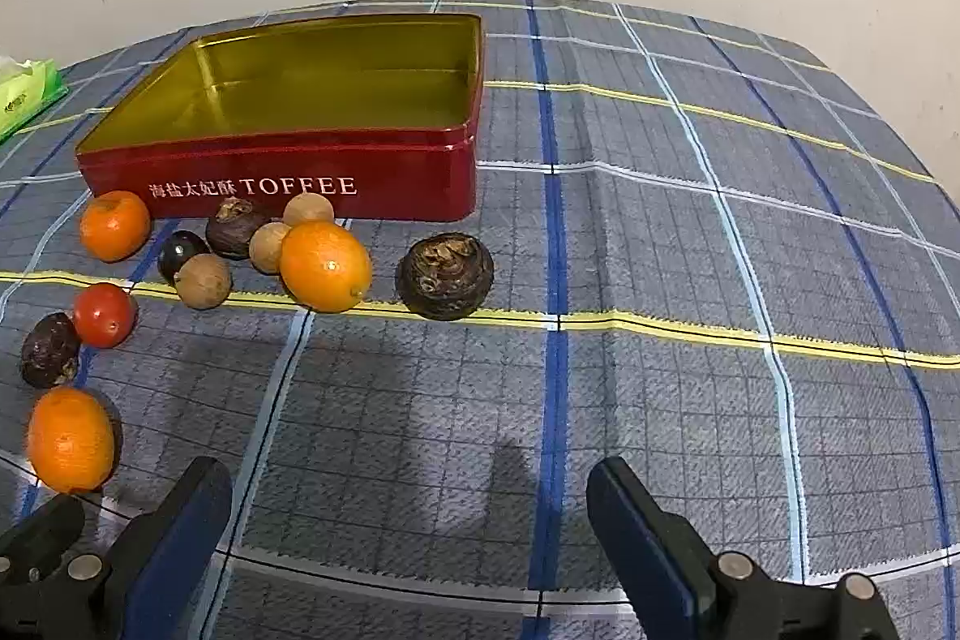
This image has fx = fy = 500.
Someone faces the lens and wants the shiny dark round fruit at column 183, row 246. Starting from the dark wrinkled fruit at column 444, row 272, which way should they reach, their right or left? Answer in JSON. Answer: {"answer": "right"}
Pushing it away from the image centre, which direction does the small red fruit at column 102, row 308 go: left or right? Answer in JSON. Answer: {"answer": "left"}
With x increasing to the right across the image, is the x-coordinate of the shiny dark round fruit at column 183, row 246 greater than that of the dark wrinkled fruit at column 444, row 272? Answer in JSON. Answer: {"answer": "no"}
